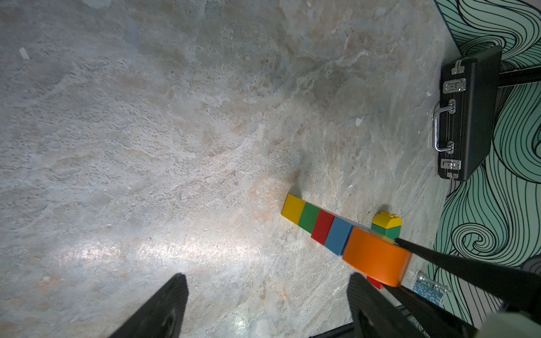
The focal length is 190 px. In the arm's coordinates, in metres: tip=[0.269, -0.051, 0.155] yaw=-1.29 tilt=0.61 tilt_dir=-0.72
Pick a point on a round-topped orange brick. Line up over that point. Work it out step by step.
Round-topped orange brick: pixel (376, 257)
Spot straight below the gripper: (202, 201)
Gap right in the picture ~ 0.114 m
Gap up in the picture ~ -0.029 m
Picture right, in the arm's axes = (cos(yaw), sin(yaw)) = (cos(-1.29), sin(-1.29)) = (0.277, -0.961)
Picture up, in the arm's axes = (-sin(yaw), cos(yaw)) = (0.961, 0.277)
Move = gap right * picture right + gap up * picture up = 0.114 * (0.277, -0.961) + (-0.029) * (0.961, 0.277) = (0.004, -0.118) m
Goal = tip + move = (0.269, -0.051) + (0.004, -0.118) = (0.273, -0.169) m
Length of the move = sqrt(0.004**2 + (-0.118)**2) = 0.118 m
Lined up to begin with (within 0.02 m)? 0.118 >= 0.02, so no
